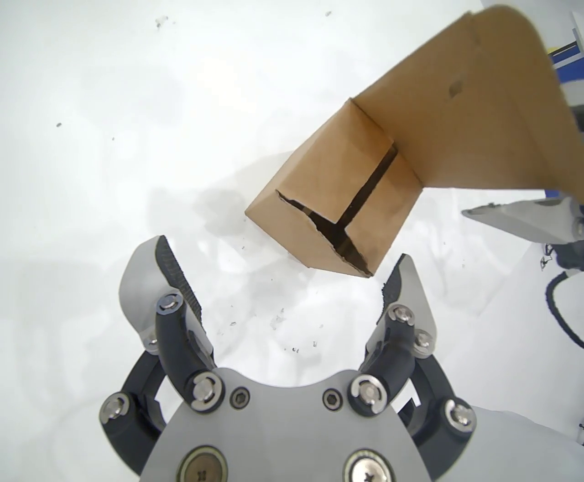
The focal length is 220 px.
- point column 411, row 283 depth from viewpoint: 9.3cm
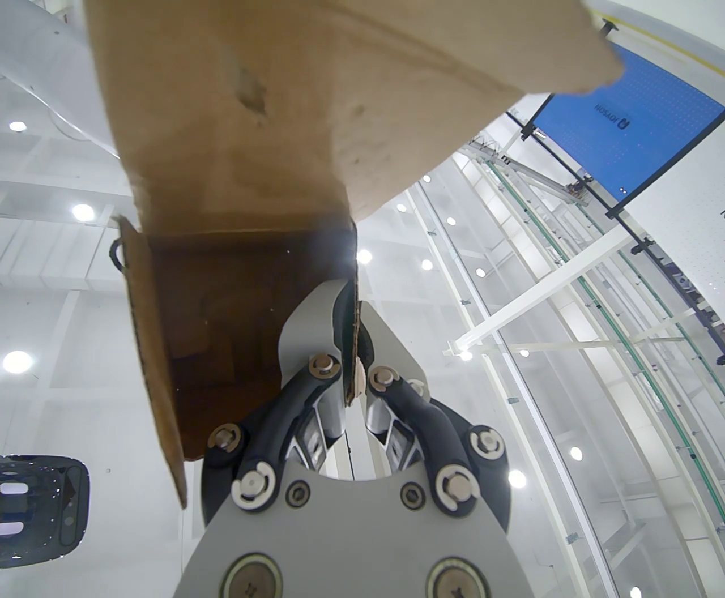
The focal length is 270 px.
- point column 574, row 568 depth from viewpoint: 307.0cm
